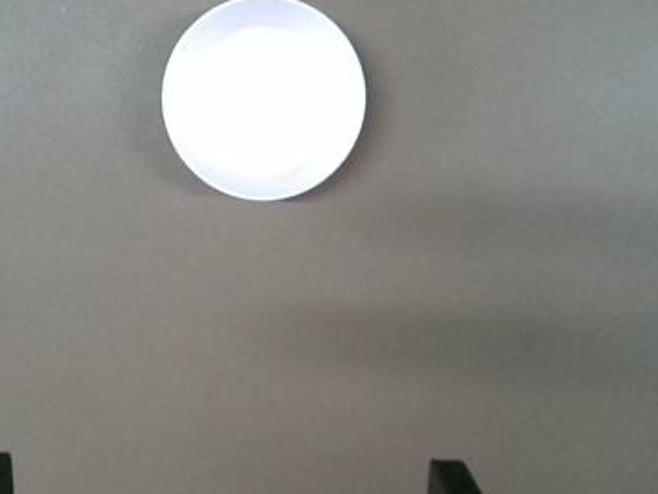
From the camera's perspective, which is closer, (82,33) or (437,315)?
(82,33)

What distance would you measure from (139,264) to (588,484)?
0.34m

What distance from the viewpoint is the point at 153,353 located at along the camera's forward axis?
475mm

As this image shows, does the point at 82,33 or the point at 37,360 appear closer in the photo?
the point at 82,33

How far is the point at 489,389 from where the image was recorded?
493 millimetres

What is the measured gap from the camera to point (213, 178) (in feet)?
1.43

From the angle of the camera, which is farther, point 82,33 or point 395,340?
point 395,340

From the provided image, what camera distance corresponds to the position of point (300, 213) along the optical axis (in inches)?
18.45

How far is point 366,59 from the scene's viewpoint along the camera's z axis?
45.7 cm

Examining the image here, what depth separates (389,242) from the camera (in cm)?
47.5

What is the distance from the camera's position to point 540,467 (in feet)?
1.65

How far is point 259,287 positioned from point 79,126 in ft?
0.53

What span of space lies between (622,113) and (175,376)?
34.3 cm

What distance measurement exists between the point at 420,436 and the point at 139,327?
0.681ft

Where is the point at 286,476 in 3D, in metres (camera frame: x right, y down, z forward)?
(-0.031, 0.161, 0.494)

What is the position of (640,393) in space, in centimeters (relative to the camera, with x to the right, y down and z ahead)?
(21.1, 10.0, 50.0)

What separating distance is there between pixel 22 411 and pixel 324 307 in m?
0.22

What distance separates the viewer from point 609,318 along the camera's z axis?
0.49m

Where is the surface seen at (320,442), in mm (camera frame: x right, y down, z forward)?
(-7, 135, 492)

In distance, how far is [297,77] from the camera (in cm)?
44.7

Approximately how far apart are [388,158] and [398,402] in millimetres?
166
